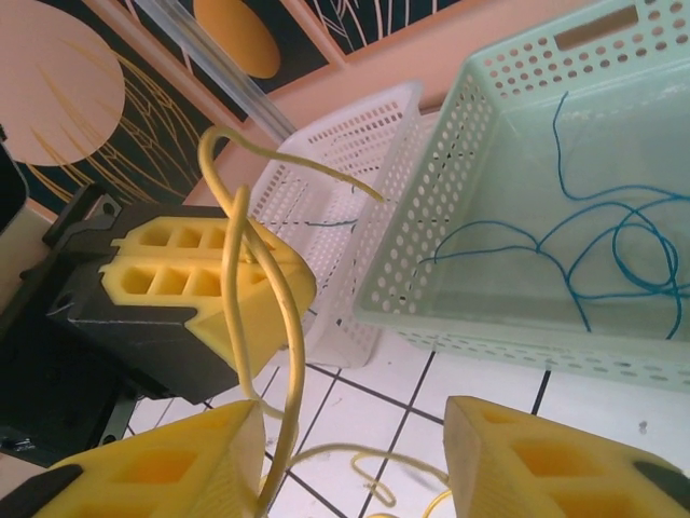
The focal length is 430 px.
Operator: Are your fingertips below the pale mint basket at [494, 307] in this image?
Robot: Yes.
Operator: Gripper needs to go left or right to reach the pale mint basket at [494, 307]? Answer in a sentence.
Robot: To bring the tool in line with the pale mint basket, nudge it right.
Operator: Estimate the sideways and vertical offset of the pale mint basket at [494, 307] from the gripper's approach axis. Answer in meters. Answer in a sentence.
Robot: In the gripper's frame, pointing the fingers straight at the pale mint basket at [494, 307] calls for a shift of 0.125 metres right and 0.123 metres down.
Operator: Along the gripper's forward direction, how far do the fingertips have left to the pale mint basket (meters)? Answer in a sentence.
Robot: Depth-wise, along the approach, the pale mint basket lies in front of the fingers by 0.240 metres.
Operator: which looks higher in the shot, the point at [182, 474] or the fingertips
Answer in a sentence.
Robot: In the shot, the fingertips appear higher than the point at [182, 474].
